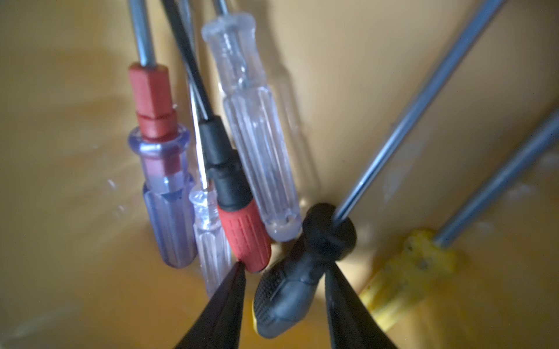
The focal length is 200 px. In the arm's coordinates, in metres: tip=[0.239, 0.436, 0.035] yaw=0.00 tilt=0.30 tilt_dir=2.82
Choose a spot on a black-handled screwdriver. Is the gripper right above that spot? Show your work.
Black-handled screwdriver: at (281, 301)
Going straight down, the gripper lands at: (279, 280)
Error right in the image ≈ 0.003 m
Error up in the image ≈ -0.005 m
Image right, in the arm's axes = (cos(yaw), sin(yaw)) = (cos(0.00), sin(0.00)) = (1.000, 0.000)
Image up, in the arm's axes = (-sin(yaw), cos(yaw)) = (0.000, 1.000)
Move = error right × image right + error up × image up = 0.003 × (1.000, 0.000) + (-0.005) × (0.000, 1.000) = (0.003, -0.005) m
Target = tip + move = (0.239, 0.436) + (0.003, -0.005) = (0.242, 0.431) m
Length of the move = √(0.003² + (-0.005)²) = 0.006 m
Lined up (within 0.02 m)? 0.006 < 0.02, so yes
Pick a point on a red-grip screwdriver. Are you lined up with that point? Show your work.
Red-grip screwdriver: at (244, 238)
Going straight down, the gripper lands at: (279, 280)
Error right in the image ≈ -0.016 m
Error up in the image ≈ 0.022 m
Image right, in the arm's axes = (cos(yaw), sin(yaw)) = (cos(0.00), sin(0.00)) = (1.000, 0.000)
Image up, in the arm's axes = (-sin(yaw), cos(yaw)) = (0.000, 1.000)
Move = error right × image right + error up × image up = -0.016 × (1.000, 0.000) + 0.022 × (0.000, 1.000) = (-0.016, 0.022) m
Target = tip + move = (0.239, 0.436) + (-0.016, 0.022) = (0.223, 0.458) m
Length of the move = √((-0.016)² + 0.022²) = 0.027 m
Lined up (within 0.02 m)? 0.027 ≥ 0.02, so no
